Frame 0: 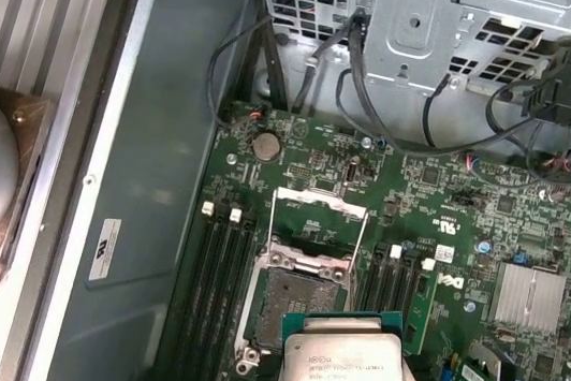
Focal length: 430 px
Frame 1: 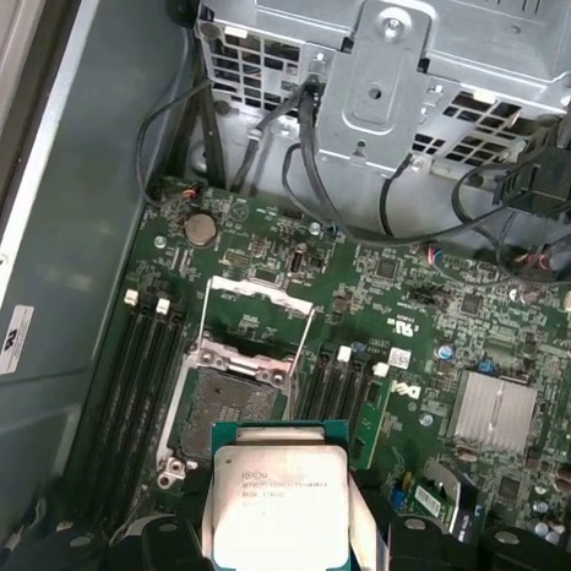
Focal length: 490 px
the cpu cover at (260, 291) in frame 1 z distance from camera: 31 cm.
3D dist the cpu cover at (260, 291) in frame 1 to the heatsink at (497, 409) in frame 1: 17 cm.
